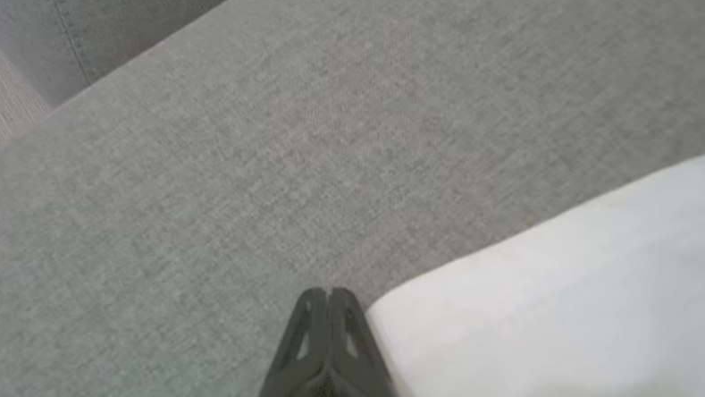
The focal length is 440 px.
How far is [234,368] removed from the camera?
90 millimetres

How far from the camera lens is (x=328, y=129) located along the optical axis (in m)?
0.118

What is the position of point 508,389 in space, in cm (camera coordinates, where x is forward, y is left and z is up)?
(8.4, -3.1, -3.8)

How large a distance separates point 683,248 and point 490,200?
1.65 inches

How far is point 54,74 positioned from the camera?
10.40 inches

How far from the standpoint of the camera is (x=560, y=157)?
11.4 centimetres

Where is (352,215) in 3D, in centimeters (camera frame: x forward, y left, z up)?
(10.6, 0.0, -0.4)

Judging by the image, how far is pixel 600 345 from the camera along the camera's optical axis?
3.46 inches

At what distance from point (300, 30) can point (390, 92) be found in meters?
0.035

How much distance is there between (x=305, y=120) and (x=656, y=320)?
0.306 feet

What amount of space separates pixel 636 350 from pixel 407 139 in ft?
0.228

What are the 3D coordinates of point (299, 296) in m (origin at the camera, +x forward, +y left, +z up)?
(0.096, 0.012, -0.022)

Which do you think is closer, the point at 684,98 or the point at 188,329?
the point at 188,329

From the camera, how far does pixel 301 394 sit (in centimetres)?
7.1

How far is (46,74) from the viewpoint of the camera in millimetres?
269

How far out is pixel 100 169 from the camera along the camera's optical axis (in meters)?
0.116

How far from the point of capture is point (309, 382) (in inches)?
2.90

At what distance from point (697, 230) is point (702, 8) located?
0.251 ft

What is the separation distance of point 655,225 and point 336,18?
10.0cm

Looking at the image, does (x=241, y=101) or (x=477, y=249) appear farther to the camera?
(x=241, y=101)

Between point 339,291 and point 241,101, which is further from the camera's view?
point 241,101
